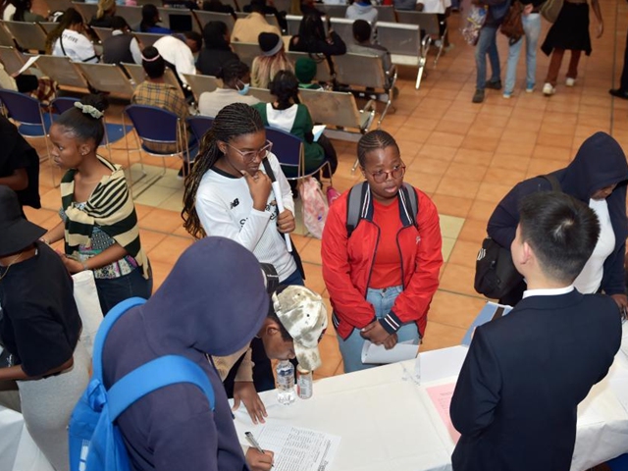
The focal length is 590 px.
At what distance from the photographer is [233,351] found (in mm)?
1472

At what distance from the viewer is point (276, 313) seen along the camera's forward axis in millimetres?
1957

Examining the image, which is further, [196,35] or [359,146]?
[196,35]

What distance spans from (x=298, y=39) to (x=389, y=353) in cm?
489

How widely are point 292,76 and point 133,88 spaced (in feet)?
8.10

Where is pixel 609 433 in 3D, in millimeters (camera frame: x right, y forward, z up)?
(1146, 2250, -766)

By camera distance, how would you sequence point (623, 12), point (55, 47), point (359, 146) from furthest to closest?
point (623, 12) > point (55, 47) > point (359, 146)

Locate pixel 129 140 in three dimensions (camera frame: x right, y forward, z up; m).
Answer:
(-2.01, 6.58, 1.03)

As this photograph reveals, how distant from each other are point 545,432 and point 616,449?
0.80 metres

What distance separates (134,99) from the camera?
5282 millimetres

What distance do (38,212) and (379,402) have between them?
4.07m

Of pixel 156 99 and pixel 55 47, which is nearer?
pixel 156 99

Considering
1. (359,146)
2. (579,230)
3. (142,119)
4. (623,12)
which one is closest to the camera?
(579,230)

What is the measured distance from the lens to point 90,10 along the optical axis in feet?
31.2

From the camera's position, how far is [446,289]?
4.19 metres

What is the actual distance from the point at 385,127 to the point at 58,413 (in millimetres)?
5119

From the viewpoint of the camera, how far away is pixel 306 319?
1.92 metres

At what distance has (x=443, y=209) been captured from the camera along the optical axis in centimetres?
513

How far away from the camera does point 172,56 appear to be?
6.37 metres

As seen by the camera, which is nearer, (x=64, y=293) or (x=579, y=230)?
(x=579, y=230)

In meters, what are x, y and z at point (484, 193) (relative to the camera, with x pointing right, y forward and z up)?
(1.55, 5.34, 0.38)

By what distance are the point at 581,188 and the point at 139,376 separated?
200 cm

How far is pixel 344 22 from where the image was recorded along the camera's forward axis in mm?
7404
